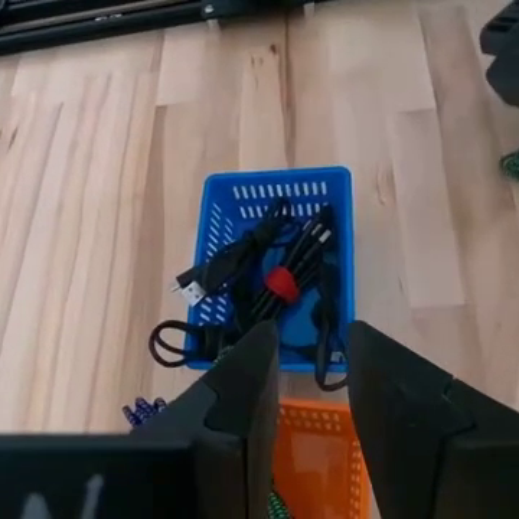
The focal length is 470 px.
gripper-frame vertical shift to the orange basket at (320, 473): down 18.6cm
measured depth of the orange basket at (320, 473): 31.6cm
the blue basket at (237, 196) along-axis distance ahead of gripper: 28.1cm
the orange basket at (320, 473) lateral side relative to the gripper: right
